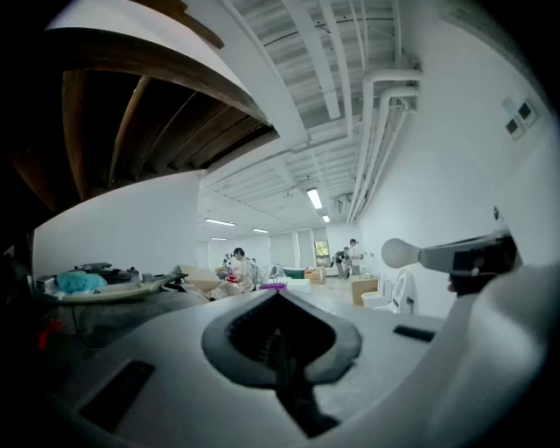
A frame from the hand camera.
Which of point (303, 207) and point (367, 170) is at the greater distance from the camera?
point (303, 207)
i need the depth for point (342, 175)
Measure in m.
2.46 metres
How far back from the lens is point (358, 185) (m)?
2.16 metres
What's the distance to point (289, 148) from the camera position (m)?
1.41 metres
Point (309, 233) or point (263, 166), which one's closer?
point (263, 166)
